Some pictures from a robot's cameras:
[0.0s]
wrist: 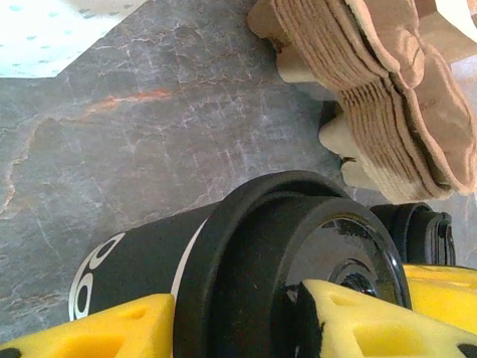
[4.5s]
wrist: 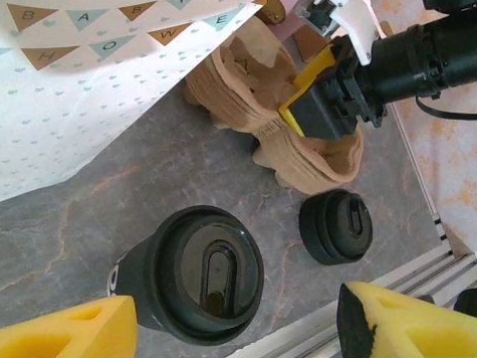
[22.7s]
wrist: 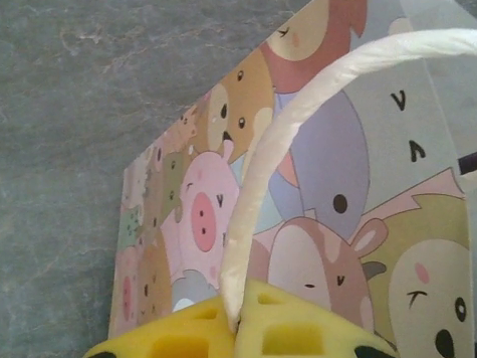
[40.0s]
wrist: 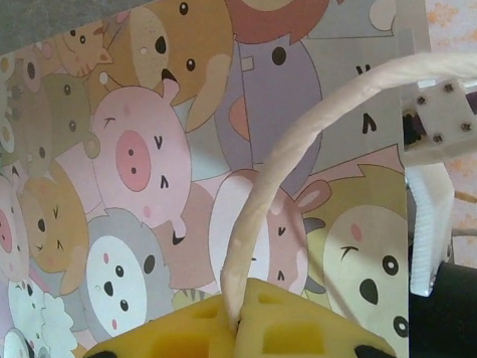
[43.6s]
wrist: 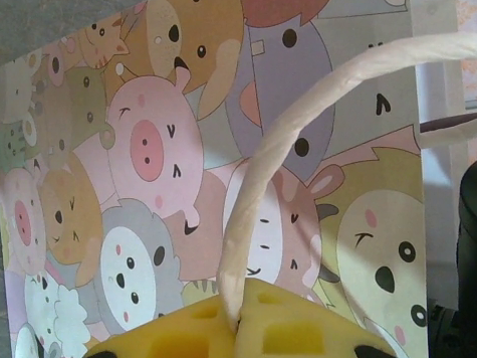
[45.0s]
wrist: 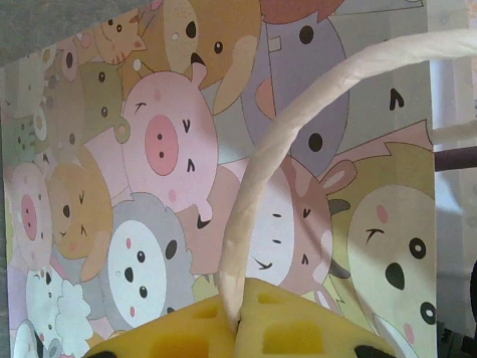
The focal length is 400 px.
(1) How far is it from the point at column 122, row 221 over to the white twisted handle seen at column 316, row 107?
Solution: 13.6 cm.
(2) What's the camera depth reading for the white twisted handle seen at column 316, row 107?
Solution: 7.3 cm.
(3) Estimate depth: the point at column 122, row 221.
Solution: 18.6 cm.
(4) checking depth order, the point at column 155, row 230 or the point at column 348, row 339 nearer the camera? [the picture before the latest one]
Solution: The point at column 348, row 339.
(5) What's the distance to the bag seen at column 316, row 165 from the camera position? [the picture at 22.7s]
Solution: 12.4 cm.
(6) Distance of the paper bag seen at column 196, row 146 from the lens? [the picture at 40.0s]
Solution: 15.1 cm.
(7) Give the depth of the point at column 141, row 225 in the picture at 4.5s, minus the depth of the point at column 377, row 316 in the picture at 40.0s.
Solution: 23.9 cm.
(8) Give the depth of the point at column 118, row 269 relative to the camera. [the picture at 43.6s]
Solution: 18.7 cm.
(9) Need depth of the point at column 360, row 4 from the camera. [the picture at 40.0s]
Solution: 11.1 cm.
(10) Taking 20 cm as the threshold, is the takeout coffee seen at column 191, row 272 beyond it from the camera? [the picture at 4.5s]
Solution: Yes.
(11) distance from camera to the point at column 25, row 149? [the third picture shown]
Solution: 33.4 cm.
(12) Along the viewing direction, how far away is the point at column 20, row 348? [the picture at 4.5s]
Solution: 7.1 cm.
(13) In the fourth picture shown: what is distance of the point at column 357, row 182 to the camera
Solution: 12.1 cm.
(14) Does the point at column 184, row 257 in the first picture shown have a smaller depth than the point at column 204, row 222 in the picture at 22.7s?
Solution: Yes.
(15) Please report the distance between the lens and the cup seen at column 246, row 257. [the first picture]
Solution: 9.6 cm.
